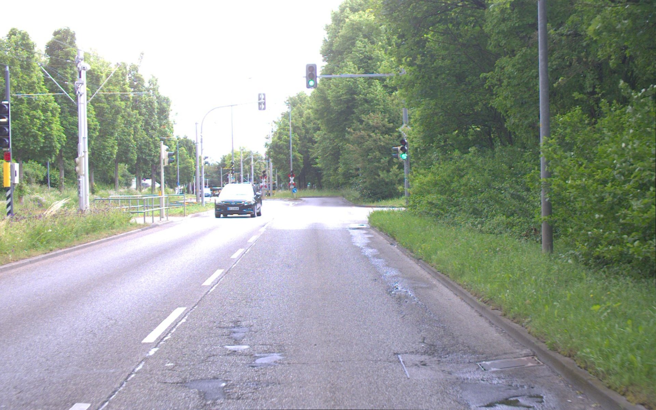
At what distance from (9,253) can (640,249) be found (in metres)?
12.3

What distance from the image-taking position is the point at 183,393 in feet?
27.9

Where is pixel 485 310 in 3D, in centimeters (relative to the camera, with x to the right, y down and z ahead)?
(186, 126, 1366)

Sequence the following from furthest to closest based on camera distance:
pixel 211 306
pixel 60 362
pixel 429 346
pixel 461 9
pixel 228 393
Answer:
pixel 461 9 → pixel 211 306 → pixel 429 346 → pixel 60 362 → pixel 228 393

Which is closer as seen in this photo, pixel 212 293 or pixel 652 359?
pixel 652 359

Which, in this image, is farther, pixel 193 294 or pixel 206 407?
pixel 193 294

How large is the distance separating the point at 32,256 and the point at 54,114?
141 ft

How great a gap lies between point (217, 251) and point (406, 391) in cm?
1693

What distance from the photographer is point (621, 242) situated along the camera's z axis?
1315 centimetres

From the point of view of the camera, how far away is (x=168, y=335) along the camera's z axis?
11.8 meters

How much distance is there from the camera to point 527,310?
1196 cm

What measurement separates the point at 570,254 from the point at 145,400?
9772mm

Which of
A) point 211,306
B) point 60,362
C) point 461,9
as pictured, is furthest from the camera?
point 461,9

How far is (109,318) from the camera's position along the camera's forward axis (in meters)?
13.3

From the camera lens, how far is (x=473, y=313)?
1369cm

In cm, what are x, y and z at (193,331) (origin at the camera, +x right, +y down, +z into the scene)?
(-135, 133, 1198)

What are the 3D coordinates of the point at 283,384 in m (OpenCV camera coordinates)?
(-0.32, 1.39, 8.93)

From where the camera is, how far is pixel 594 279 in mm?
14077

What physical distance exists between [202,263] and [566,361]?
1331 cm

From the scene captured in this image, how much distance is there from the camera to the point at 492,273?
15.6 meters

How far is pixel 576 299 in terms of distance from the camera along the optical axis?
39.8ft

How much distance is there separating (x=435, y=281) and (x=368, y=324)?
5503 millimetres
